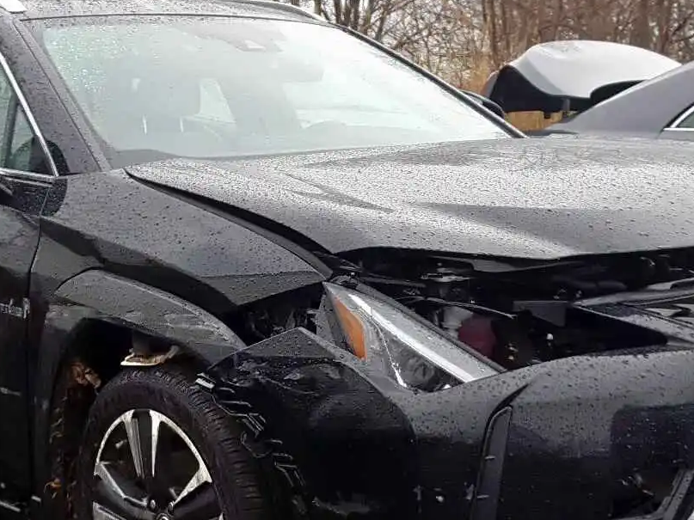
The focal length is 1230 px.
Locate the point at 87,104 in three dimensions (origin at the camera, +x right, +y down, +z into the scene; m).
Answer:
(-0.67, -0.40, 3.19)

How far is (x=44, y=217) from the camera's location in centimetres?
299

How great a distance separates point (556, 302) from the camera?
2.35 metres

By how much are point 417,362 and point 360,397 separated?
0.12 meters

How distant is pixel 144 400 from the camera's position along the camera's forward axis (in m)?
2.66

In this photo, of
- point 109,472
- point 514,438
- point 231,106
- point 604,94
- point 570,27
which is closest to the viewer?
point 514,438

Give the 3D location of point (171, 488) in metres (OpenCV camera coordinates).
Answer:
(-0.39, 0.50, 2.67)

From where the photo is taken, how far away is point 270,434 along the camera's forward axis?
2.40 metres

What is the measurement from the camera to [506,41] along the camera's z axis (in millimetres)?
17827

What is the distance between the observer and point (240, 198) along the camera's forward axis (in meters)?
2.62

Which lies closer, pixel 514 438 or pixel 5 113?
pixel 514 438

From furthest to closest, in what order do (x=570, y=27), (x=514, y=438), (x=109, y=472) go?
(x=570, y=27) → (x=109, y=472) → (x=514, y=438)

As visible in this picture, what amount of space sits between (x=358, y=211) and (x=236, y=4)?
1.90 meters

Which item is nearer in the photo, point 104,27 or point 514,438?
point 514,438

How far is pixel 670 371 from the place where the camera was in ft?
7.22

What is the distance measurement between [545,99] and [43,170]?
3.45 metres

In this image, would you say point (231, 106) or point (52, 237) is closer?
point (52, 237)

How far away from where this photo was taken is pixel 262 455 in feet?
8.00

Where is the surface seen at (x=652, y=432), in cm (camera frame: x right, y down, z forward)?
(54, 30, 215)

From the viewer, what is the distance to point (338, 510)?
2.30 m

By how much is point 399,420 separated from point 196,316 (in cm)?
58

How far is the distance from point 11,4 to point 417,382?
1992mm

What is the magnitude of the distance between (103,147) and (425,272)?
105cm
